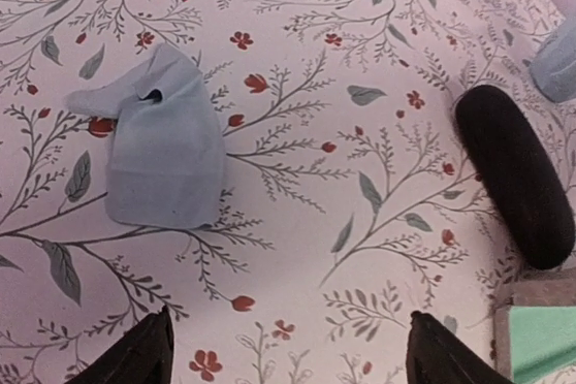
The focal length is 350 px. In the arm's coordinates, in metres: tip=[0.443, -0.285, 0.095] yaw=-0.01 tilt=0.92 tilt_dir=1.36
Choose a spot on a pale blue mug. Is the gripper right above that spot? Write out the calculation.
Pale blue mug: pixel (575, 58)
Spot straight below the gripper: (245, 324)
Gap right in the image ≈ 0.287 m
Gap up in the image ≈ 0.201 m
Image right, in the arm's axes = (cos(yaw), sin(yaw)) = (cos(-0.01), sin(-0.01)) = (1.000, -0.010)
Image up, in the arm's axes = (-sin(yaw), cos(yaw)) = (0.010, 1.000)
Move = gap right · image right + gap up · image up = 0.287 · (1.000, -0.010) + 0.201 · (0.010, 1.000) = (0.289, 0.198) m
Target = tip + move = (0.443, -0.285) + (0.289, 0.198) = (0.732, -0.087) m
Length of the move = √(0.289² + 0.198²) = 0.350 m
Lined up (within 0.02 m)? 0.350 ≥ 0.02, so no
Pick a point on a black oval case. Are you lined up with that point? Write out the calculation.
Black oval case: pixel (513, 171)
Spot straight below the gripper: (245, 324)
Gap right in the image ≈ 0.184 m
Gap up in the image ≈ 0.093 m
Image right, in the arm's axes = (cos(yaw), sin(yaw)) = (cos(-0.01), sin(-0.01)) = (1.000, -0.010)
Image up, in the arm's axes = (-sin(yaw), cos(yaw)) = (0.010, 1.000)
Move = gap right · image right + gap up · image up = 0.184 · (1.000, -0.010) + 0.093 · (0.010, 1.000) = (0.185, 0.091) m
Target = tip + move = (0.443, -0.285) + (0.185, 0.091) = (0.628, -0.194) m
Length of the move = √(0.185² + 0.091²) = 0.206 m
Lined up (within 0.02 m)? 0.206 ≥ 0.02, so no
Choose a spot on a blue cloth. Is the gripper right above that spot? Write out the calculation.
Blue cloth: pixel (162, 146)
Spot straight below the gripper: (245, 324)
Gap right in the image ≈ -0.054 m
Gap up in the image ≈ 0.096 m
Image right, in the arm's axes = (cos(yaw), sin(yaw)) = (cos(-0.01), sin(-0.01)) = (1.000, -0.010)
Image up, in the arm's axes = (-sin(yaw), cos(yaw)) = (0.010, 1.000)
Move = gap right · image right + gap up · image up = -0.054 · (1.000, -0.010) + 0.096 · (0.010, 1.000) = (-0.053, 0.097) m
Target = tip + move = (0.443, -0.285) + (-0.053, 0.097) = (0.390, -0.188) m
Length of the move = √((-0.053)² + 0.097²) = 0.111 m
Lined up (within 0.02 m)? 0.111 ≥ 0.02, so no
